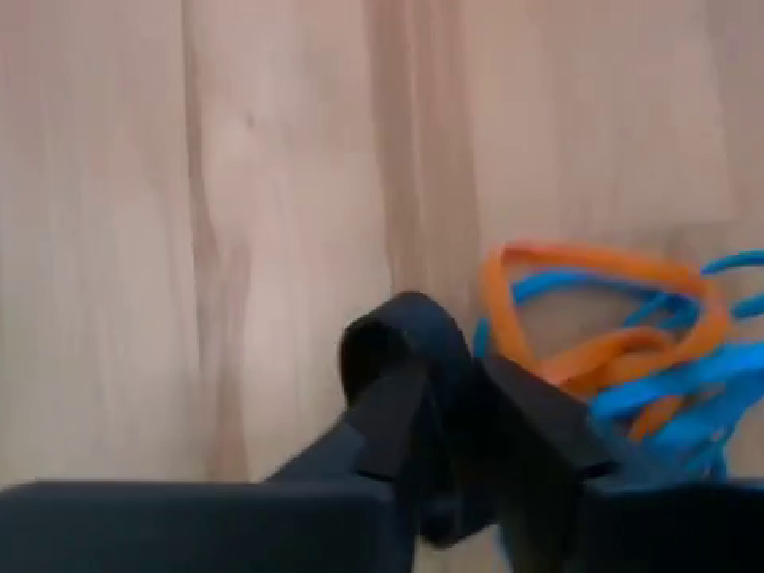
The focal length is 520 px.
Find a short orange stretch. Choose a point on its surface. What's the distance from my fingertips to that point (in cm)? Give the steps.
Where the fingertips would meet: at (446, 381), depth ≈ 11.0 cm
Short orange stretch: at (626, 355), depth ≈ 11.2 cm
Forward = object depth − fingertip depth = 11.2 − 11.0 = 0.2 cm
Right of the fingertips ≈ 4.0 cm
Down from the fingertips ≈ -0.5 cm
Distance = √(forward² + right² + down²) = √(0.2² + 4.0² + (-0.5)²) = 4.0 cm
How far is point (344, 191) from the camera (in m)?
0.129
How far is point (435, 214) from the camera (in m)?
0.130
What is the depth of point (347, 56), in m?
0.134
